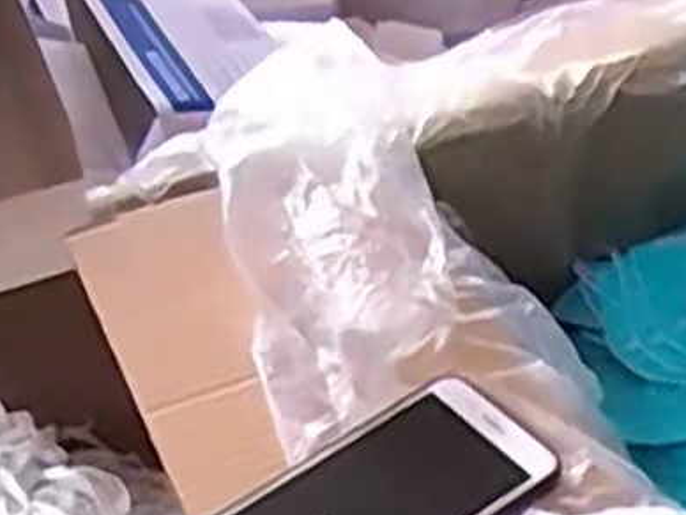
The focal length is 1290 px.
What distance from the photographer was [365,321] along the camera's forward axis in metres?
0.629

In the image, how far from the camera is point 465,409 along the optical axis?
2.059ft

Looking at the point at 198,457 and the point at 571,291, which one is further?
the point at 571,291

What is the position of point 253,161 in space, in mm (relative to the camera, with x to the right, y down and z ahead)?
(-50, -53, 715)

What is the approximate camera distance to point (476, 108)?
842 mm

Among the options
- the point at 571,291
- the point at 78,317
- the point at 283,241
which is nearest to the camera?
the point at 283,241

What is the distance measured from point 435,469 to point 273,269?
154 millimetres

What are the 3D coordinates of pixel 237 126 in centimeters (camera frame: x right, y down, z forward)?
(-6.1, -7.5, 74.1)

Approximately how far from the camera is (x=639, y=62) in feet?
2.878

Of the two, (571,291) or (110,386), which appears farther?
(571,291)

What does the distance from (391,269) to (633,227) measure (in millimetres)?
360

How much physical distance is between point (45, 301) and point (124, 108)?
0.450m

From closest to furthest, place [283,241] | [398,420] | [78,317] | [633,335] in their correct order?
[398,420]
[283,241]
[78,317]
[633,335]

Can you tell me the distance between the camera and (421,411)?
629 mm

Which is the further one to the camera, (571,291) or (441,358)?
(571,291)

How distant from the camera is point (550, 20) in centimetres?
87.3

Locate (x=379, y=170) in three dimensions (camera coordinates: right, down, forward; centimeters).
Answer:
(2.0, -4.8, 72.4)

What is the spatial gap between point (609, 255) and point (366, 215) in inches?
13.17

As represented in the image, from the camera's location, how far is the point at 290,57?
33.09 inches

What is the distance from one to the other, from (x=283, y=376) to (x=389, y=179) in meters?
0.135

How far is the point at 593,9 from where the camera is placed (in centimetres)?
88.5

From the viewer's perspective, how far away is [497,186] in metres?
0.867

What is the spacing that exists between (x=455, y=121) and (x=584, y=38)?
0.115 m
